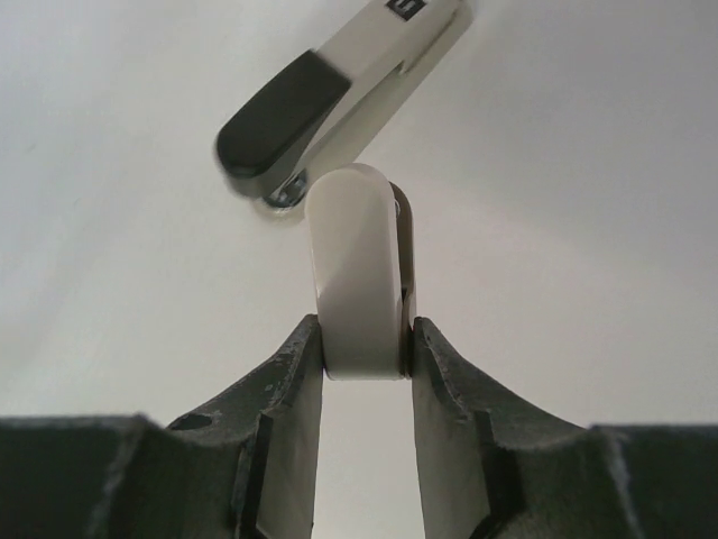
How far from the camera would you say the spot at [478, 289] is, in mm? around 241 mm
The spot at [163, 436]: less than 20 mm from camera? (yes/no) no
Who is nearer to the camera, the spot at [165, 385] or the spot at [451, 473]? the spot at [451, 473]
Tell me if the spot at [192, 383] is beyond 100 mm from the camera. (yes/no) yes
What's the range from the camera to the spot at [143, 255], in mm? around 272 mm
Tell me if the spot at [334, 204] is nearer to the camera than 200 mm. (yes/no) yes
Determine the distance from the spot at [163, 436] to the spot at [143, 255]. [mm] around 259 mm
